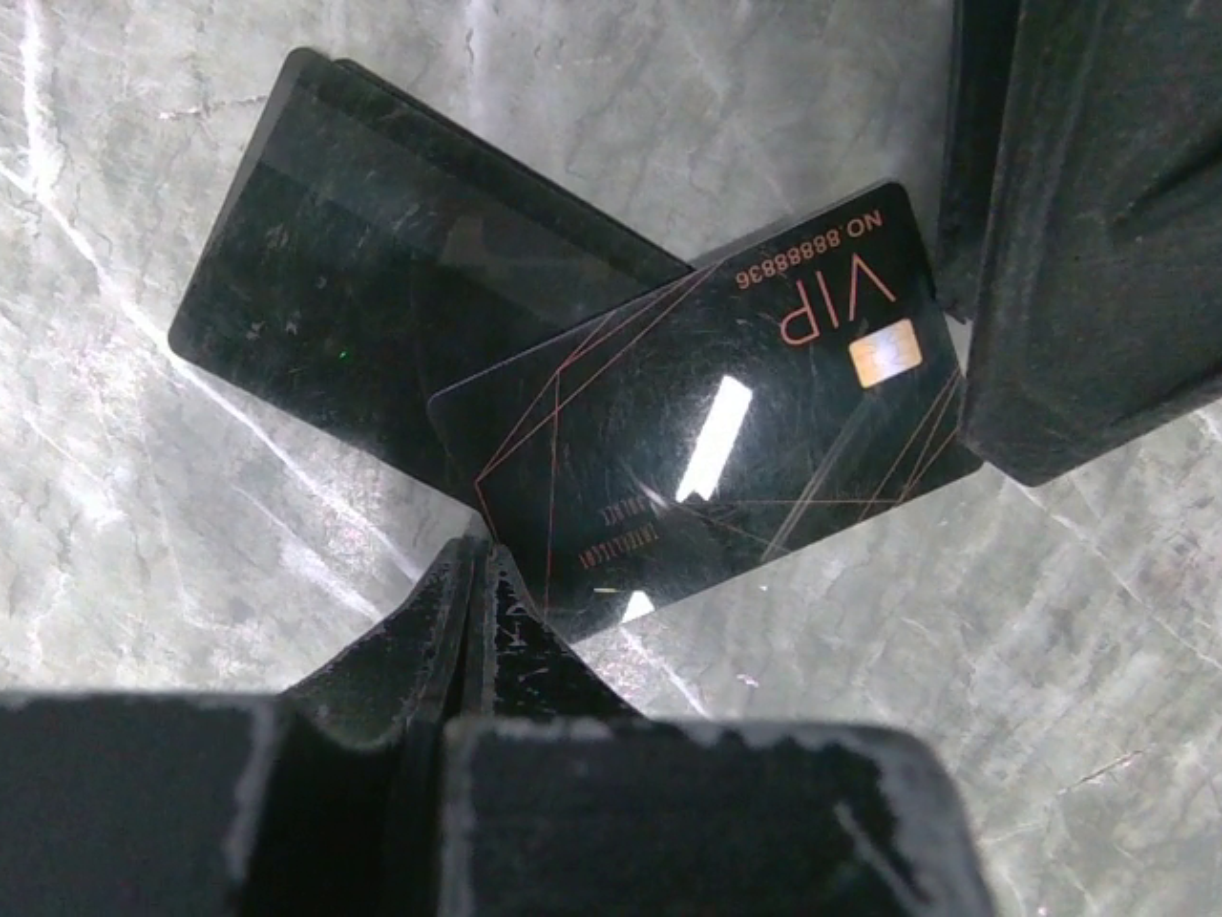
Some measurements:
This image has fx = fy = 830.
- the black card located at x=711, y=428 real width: 2.1 inches
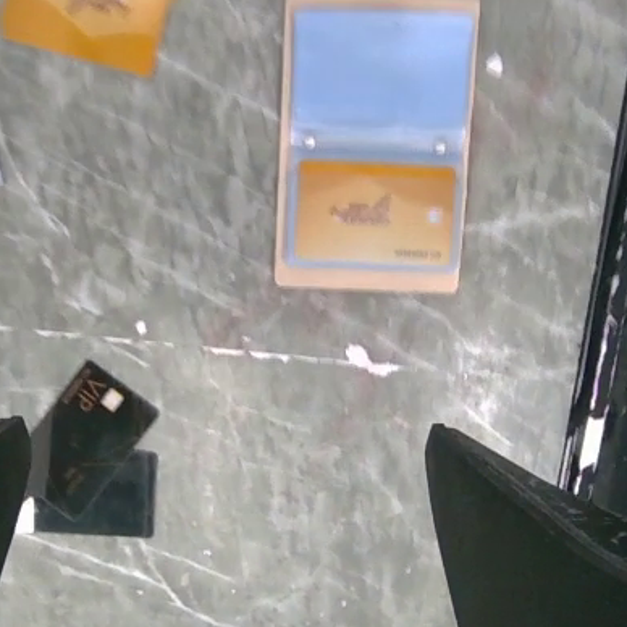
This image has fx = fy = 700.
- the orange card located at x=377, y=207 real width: 2.2 inches
